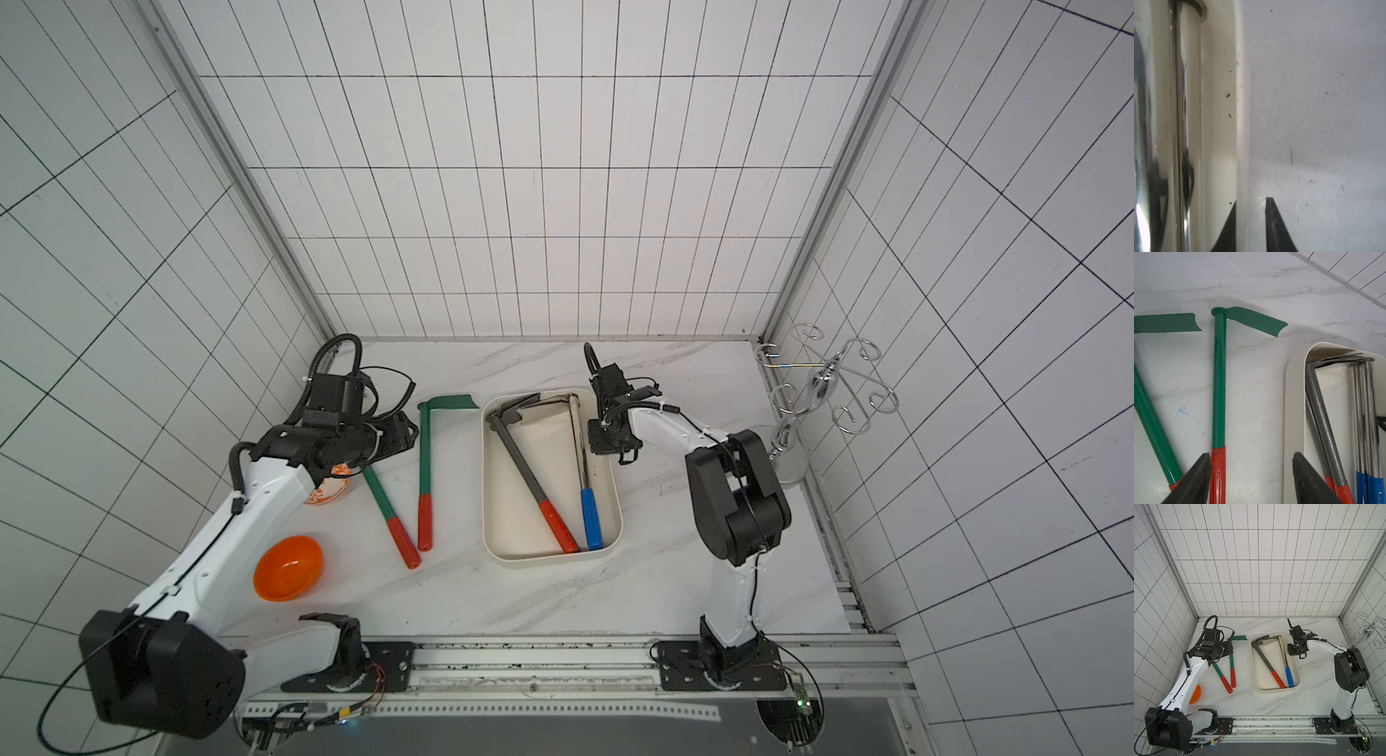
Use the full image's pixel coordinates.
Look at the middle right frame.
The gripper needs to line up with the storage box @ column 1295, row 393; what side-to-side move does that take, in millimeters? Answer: right 91 millimeters
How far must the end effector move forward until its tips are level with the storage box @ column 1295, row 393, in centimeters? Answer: 16.0 centimeters
